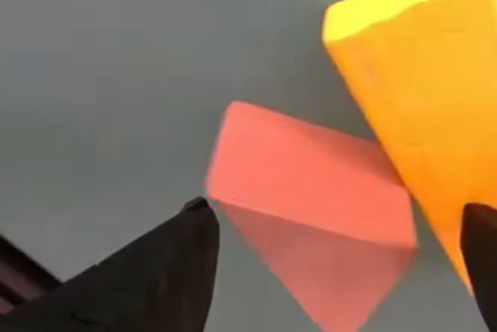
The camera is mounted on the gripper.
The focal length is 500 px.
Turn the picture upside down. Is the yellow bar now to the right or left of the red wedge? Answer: left
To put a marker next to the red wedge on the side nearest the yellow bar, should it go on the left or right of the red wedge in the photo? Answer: right
